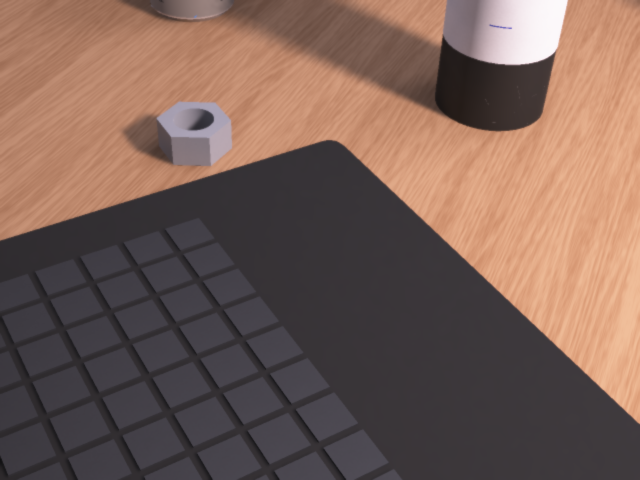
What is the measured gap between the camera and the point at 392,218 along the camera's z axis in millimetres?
410

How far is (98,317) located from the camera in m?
0.357

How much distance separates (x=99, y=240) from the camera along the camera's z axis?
1.288ft

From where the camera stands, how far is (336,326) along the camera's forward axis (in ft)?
1.174

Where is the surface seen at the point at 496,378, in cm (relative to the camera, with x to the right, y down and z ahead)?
(6.5, 5.1, 34.0)

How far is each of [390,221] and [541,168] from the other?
0.102 metres

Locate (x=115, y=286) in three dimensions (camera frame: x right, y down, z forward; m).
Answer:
(-0.082, 0.019, 0.370)

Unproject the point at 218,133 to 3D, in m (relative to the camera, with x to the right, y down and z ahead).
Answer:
(-0.050, -0.052, 0.452)

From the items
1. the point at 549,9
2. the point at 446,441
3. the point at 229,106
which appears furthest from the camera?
the point at 229,106

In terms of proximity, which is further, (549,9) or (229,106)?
(229,106)

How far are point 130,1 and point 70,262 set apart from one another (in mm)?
268

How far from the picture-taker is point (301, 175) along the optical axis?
1.421 feet

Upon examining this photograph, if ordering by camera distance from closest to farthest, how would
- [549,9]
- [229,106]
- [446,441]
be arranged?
[446,441] → [549,9] → [229,106]

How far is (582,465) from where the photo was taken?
31.1cm

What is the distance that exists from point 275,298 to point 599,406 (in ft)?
0.424

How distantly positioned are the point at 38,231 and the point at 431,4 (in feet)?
1.053

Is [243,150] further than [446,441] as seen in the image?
Yes

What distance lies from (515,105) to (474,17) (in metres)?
0.054

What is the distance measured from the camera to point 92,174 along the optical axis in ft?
1.471

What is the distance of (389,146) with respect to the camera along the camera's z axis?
0.475 meters

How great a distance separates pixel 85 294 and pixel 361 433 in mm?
126

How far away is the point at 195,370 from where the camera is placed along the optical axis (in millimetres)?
337

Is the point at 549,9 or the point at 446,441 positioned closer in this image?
the point at 446,441
